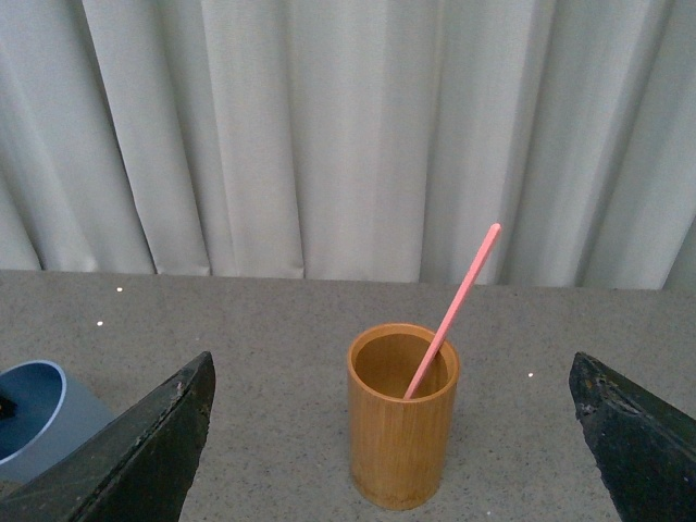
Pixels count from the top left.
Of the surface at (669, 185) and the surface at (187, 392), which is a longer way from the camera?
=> the surface at (669, 185)
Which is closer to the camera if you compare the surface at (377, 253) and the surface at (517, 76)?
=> the surface at (517, 76)
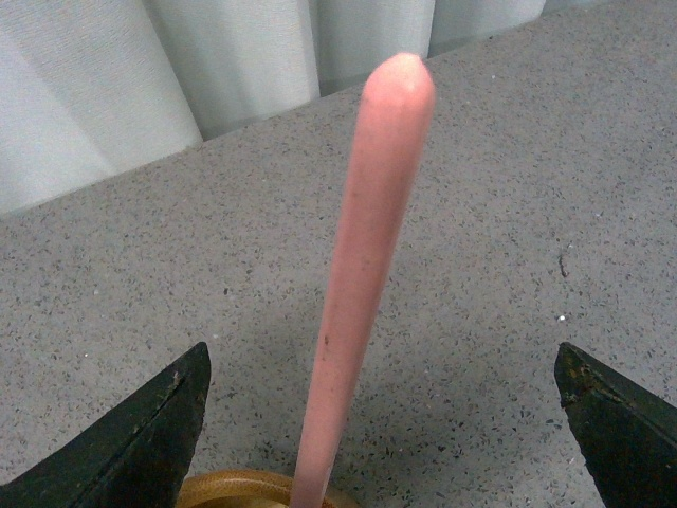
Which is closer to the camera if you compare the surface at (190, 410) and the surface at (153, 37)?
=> the surface at (190, 410)
